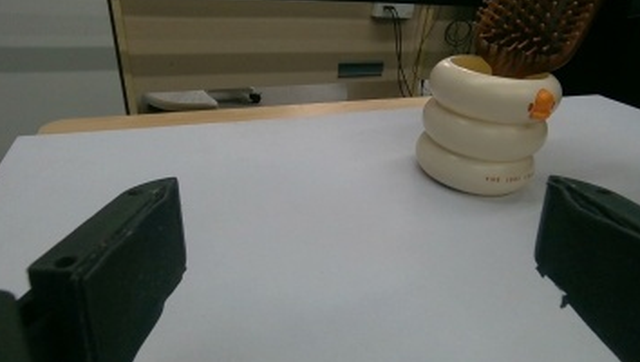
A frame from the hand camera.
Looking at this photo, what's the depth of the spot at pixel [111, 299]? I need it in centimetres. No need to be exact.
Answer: 7 centimeters.
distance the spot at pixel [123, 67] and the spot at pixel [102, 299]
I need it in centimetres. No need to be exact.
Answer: 143 centimeters.
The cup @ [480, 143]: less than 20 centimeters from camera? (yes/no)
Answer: No.
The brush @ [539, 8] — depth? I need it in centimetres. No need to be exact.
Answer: 31 centimeters.
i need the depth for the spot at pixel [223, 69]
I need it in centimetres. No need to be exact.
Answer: 142 centimeters.
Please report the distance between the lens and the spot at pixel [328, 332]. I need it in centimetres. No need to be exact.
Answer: 20 centimeters.
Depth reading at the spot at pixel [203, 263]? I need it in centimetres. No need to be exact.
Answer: 24 centimeters.
